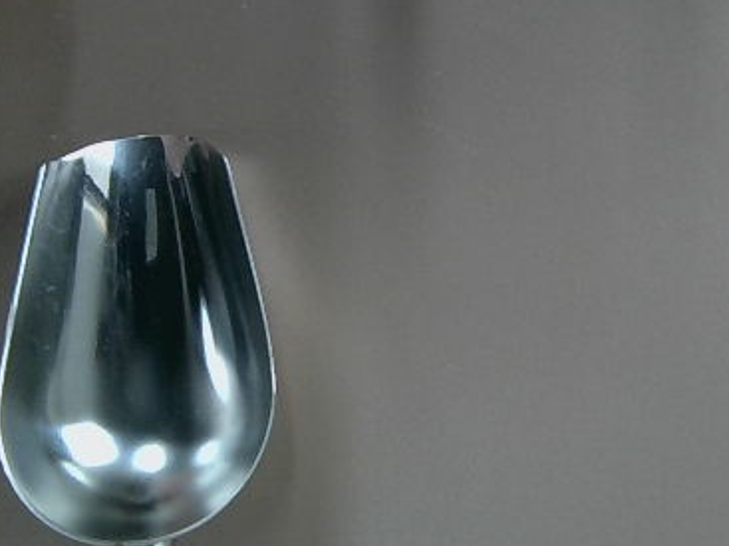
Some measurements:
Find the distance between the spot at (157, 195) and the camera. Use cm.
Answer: 35.2 cm
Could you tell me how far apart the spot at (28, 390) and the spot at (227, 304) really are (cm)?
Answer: 7.4 cm
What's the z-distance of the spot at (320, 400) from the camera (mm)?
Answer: 367 mm
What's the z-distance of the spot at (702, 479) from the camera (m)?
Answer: 0.353 m
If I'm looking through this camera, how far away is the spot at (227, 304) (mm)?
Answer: 344 mm
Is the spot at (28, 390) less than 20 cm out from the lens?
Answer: no
